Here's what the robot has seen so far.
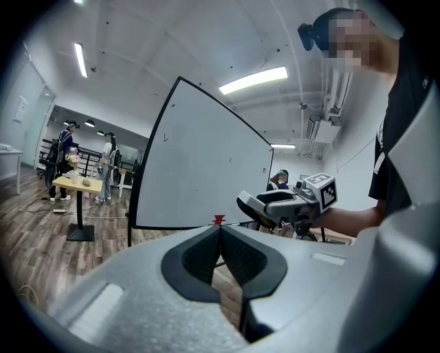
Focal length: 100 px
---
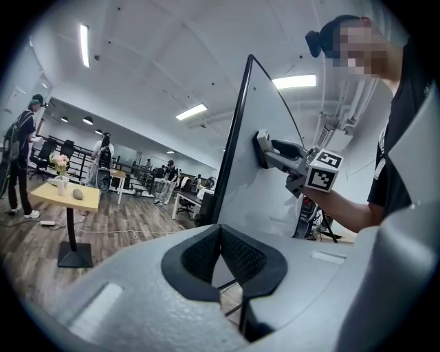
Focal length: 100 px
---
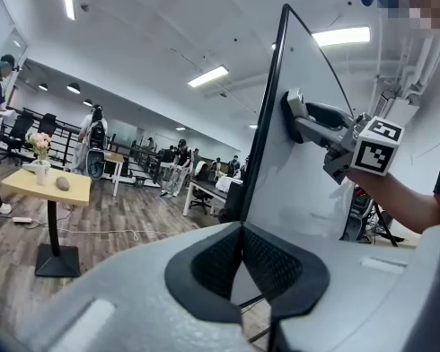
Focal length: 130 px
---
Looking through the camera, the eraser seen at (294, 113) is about 23.1 cm away.
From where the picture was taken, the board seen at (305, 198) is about 36.8 cm away.
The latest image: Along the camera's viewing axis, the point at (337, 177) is 22.8 cm out.
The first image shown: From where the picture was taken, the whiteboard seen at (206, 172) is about 72.4 cm away.
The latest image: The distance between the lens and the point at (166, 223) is 248.0 cm.
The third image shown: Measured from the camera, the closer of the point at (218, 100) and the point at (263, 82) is the point at (263, 82).
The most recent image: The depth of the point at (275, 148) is 26.2 cm.
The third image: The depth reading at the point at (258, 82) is 293.2 cm.
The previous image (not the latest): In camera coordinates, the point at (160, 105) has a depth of 301.5 cm.
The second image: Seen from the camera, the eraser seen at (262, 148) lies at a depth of 28.4 cm.
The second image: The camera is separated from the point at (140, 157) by 382.0 cm.
